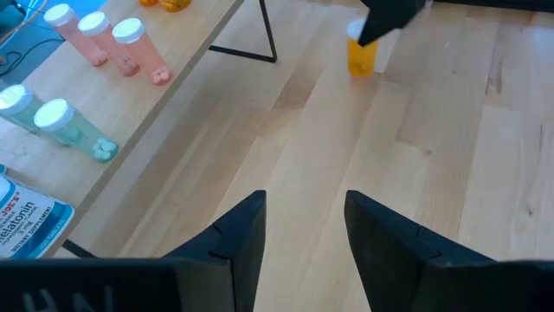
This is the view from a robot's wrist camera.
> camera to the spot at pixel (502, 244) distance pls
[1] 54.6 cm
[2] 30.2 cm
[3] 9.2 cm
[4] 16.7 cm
2
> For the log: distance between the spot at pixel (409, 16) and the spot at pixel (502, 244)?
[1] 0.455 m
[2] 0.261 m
2
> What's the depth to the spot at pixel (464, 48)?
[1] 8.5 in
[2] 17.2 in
2
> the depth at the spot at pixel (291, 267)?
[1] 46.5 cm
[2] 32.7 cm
2
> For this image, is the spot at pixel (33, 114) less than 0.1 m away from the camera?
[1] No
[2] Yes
1
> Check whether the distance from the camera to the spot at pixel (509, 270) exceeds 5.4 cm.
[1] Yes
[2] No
2
